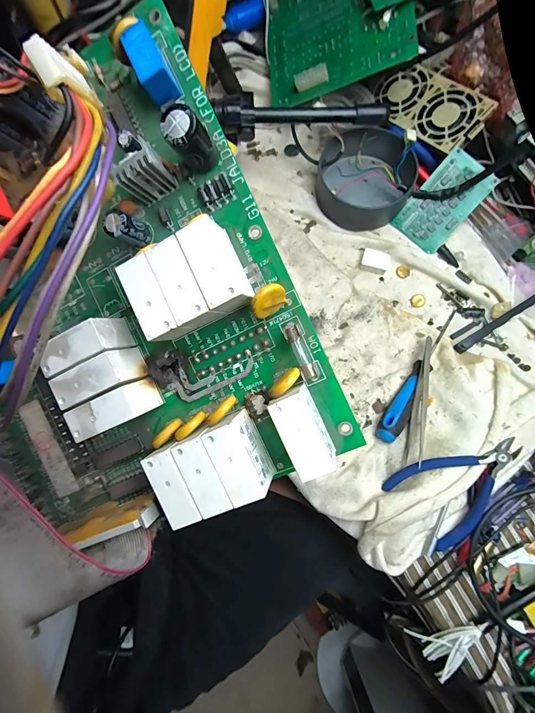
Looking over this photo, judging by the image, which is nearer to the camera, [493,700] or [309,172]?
[493,700]

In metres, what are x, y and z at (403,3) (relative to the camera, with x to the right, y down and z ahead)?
(0.137, -0.354, 0.327)

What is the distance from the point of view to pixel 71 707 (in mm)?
247

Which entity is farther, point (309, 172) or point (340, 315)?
point (309, 172)

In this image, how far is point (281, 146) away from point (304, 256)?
0.162 m

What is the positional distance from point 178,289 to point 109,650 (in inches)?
13.88

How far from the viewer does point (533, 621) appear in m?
0.288

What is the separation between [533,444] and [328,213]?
0.318 metres

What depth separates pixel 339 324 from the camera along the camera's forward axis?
35.5cm

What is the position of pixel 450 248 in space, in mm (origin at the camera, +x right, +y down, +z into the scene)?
(210, -124, 375)

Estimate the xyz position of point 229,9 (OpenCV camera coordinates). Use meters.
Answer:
(-0.049, -0.441, 0.415)

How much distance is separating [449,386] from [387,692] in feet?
2.574

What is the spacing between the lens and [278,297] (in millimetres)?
120

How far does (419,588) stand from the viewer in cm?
30.6

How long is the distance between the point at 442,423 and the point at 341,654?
0.847m

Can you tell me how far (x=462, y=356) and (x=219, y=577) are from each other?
0.353 metres

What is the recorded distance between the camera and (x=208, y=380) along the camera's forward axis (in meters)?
0.137

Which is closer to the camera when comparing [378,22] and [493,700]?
[493,700]

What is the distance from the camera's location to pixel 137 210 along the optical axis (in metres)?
0.133

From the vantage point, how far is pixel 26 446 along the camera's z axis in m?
0.157

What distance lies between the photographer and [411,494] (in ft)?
0.947

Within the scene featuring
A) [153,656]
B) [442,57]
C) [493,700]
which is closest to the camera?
[493,700]

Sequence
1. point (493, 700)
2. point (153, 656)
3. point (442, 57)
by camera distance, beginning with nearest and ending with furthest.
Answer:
point (493, 700), point (153, 656), point (442, 57)
